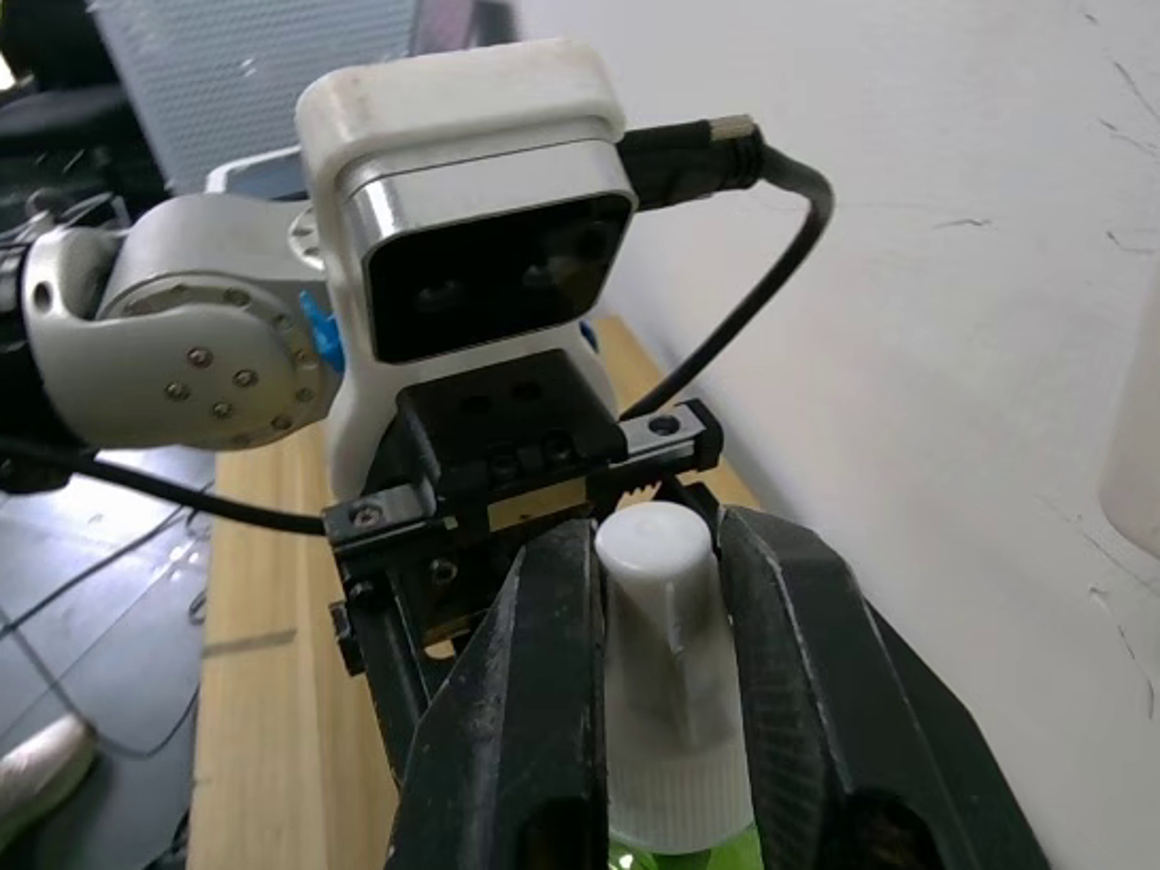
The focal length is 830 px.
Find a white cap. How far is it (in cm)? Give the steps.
Location: (671, 698)
Endpoints: (666, 502), (682, 852)
Span in pixels = sqrt((682 - 666)**2 + (852 - 502)**2) = 350 px
True span ~ 4.6 cm
Distance from the camera = focal length * true span / span in pixels = 830 * 4.6 / 350 = 10.9 cm
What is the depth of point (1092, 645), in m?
0.264
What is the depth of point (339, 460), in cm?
18.6
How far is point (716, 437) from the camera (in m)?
0.172
